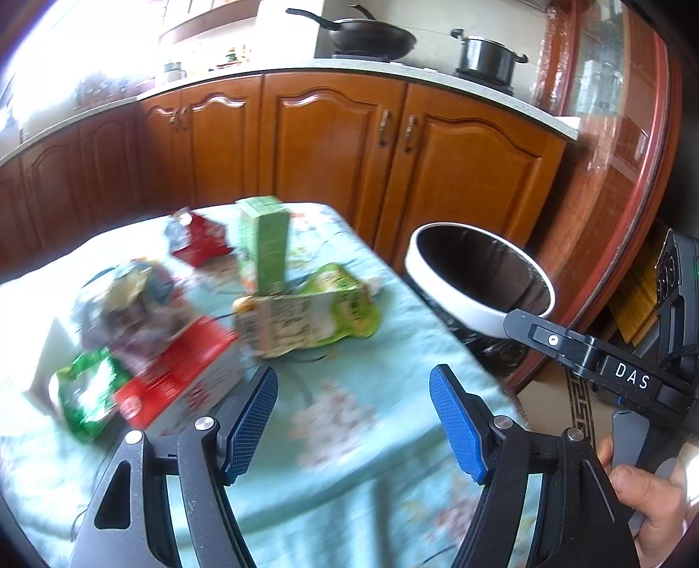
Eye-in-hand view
(1) Where along the depth axis is pixel column 503, row 398, counting from the camera?
Solution: 189 mm.
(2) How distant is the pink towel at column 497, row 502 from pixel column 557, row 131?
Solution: This photo doesn't show any pink towel.
(3) Depth estimate for the teal cloth at column 393, row 358, please.
Solution: 209 mm.
